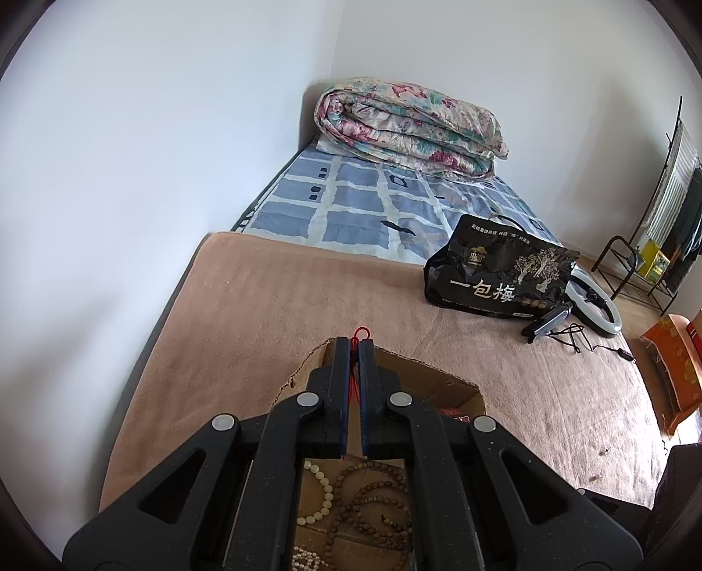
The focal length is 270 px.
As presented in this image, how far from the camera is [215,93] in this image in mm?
279

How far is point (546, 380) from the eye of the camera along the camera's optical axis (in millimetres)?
314

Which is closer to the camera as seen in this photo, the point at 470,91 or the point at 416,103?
the point at 416,103

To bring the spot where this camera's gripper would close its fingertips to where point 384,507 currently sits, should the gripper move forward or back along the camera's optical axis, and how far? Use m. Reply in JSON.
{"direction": "forward", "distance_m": 0.042}

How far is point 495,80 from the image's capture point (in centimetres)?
101.5

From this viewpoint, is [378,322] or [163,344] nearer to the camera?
[163,344]

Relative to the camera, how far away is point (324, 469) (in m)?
0.195

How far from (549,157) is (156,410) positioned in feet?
6.475

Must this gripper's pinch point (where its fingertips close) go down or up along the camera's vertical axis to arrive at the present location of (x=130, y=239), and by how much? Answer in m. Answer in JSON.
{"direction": "up", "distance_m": 0.073}

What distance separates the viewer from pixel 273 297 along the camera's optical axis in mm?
342

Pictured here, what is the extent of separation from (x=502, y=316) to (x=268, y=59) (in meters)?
0.660

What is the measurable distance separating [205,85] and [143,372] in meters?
0.355

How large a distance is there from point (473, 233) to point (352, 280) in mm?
182

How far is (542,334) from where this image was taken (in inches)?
14.51

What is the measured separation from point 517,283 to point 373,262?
0.758 ft

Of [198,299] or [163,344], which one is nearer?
[163,344]

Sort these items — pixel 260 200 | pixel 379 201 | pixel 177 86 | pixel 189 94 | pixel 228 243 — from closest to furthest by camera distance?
pixel 177 86 → pixel 189 94 → pixel 228 243 → pixel 260 200 → pixel 379 201

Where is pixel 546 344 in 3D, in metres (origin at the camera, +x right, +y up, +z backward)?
(0.336, -0.117, -0.370)

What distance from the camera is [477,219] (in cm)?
30.8

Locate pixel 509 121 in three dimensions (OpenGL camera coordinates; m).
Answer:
(0.889, 0.877, -1.150)

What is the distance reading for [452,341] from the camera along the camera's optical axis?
0.345m

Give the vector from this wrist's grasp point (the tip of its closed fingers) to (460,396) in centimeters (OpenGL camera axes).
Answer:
(10.8, -8.5, -10.5)

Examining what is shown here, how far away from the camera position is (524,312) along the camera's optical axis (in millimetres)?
382

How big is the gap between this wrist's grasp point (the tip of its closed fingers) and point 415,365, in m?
0.131

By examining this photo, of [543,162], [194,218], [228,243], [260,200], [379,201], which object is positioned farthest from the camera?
[543,162]

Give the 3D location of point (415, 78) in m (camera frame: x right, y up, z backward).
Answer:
(0.321, 1.002, -1.079)

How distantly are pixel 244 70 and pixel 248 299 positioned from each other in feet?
1.236
